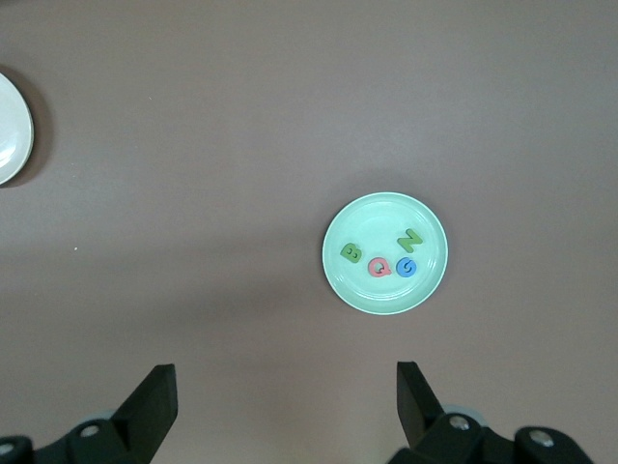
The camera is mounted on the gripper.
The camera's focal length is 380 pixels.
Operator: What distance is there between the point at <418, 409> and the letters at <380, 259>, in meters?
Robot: 0.503
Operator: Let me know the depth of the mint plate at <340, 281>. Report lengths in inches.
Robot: 24.1
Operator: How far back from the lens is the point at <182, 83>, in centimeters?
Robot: 58.7
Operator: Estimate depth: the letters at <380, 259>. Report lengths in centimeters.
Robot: 61.2
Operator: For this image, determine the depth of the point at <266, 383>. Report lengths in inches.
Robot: 25.8
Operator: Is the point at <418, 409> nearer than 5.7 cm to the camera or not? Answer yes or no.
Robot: No.
